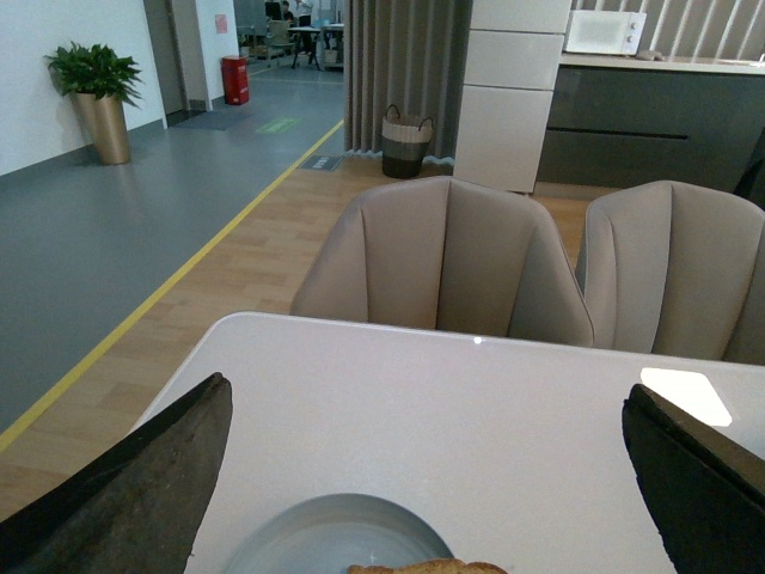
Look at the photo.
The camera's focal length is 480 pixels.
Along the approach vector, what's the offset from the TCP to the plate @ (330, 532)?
approx. 19 cm

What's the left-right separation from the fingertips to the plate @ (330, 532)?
6 cm to the left

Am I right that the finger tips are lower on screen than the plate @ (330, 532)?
no

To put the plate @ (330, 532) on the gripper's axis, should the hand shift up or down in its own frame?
down

